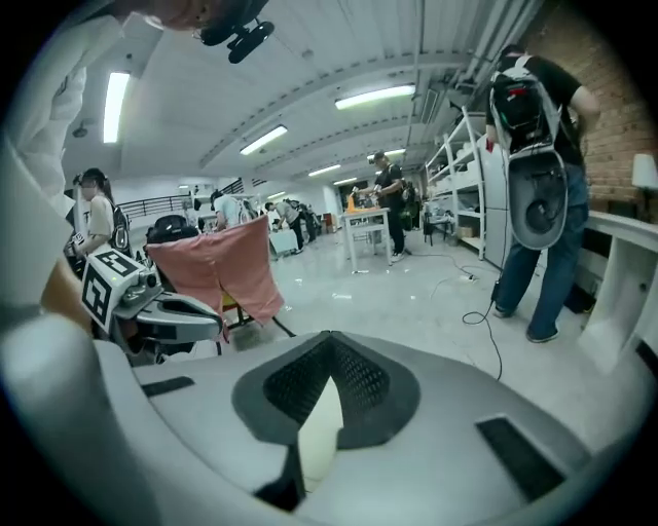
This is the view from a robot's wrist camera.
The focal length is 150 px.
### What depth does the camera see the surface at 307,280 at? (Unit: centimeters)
215.9 centimeters.

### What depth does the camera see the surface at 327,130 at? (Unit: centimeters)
323.9 centimeters.

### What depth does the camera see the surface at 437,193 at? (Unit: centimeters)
318.6 centimeters.

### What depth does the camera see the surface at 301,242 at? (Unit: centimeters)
419.7 centimeters.

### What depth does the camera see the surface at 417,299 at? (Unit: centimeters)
126.5 centimeters.

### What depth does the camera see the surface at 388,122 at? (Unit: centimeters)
295.8 centimeters.

